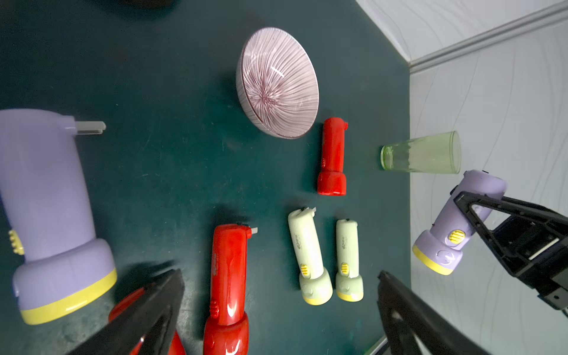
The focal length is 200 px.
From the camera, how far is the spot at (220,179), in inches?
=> 9.0 inches.
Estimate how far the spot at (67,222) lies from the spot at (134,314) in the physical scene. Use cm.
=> 10.5 centimetres.
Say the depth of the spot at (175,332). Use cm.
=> 17.7 centimetres.
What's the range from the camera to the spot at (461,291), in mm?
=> 543 millimetres.
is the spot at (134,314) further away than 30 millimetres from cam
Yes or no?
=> Yes.
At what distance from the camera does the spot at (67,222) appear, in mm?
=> 127 millimetres.
